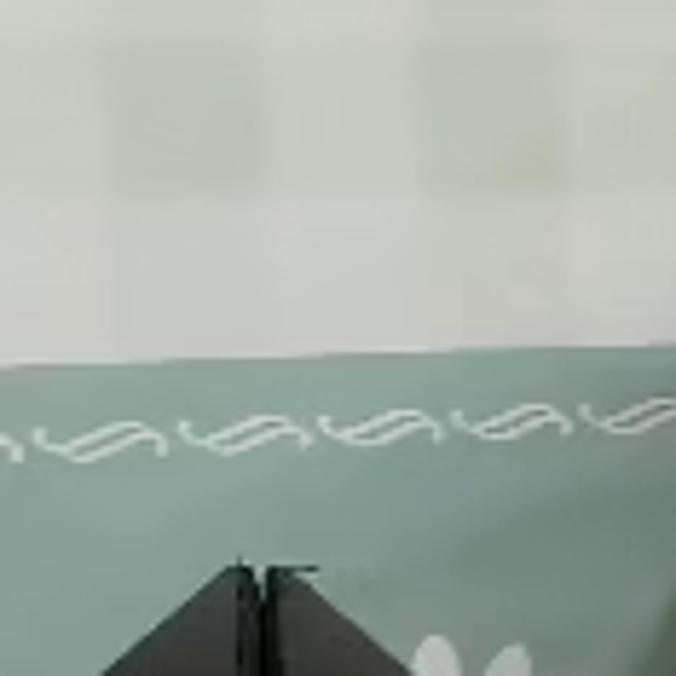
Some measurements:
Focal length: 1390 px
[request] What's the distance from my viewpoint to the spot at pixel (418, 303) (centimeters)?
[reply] I'd say 35.0 cm.
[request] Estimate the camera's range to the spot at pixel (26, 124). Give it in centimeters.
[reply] It's 32.9 cm away.
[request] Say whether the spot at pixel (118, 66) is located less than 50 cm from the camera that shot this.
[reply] Yes.
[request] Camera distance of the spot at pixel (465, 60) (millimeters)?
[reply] Roughly 355 mm from the viewpoint.
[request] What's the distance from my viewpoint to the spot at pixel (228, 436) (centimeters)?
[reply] Somewhere near 33.8 cm.
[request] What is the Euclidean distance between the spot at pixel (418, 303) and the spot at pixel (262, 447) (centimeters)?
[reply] About 5.4 cm apart.
